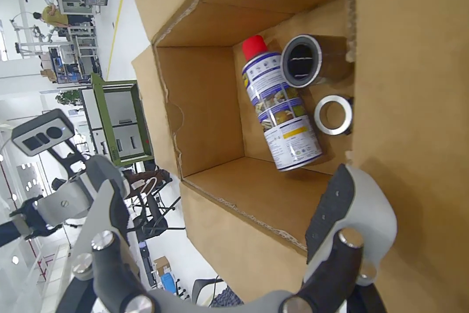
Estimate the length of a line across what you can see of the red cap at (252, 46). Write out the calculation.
Real size ≈ 3.0 cm
Endpoints: (243, 52), (264, 41)
Size in the image = √((264 − 243)² + (52 − 41)²) = 24 px
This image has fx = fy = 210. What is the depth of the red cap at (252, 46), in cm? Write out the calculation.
Depth = focal length × real size / size in the image = 210 × 3.0 / 24 = 26.2 cm
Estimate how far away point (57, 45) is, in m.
3.895
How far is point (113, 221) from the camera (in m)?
0.091
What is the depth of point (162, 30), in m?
0.260
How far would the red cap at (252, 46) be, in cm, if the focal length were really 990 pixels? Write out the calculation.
Depth = focal length × real size / size in the image = 990 × 3.0 / 24 = 123.8 cm
